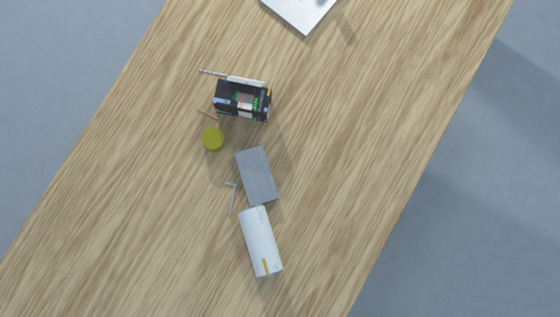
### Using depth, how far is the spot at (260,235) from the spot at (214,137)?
About 20.8 cm.

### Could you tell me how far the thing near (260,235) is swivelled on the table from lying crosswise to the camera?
About 73 deg.

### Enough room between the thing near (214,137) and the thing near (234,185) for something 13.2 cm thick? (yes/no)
No.

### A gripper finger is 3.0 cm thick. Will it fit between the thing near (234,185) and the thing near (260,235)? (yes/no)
No.

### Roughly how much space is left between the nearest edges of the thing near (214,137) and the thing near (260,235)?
About 12.6 cm.

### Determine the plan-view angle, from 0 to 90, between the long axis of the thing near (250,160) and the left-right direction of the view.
About 73 deg.

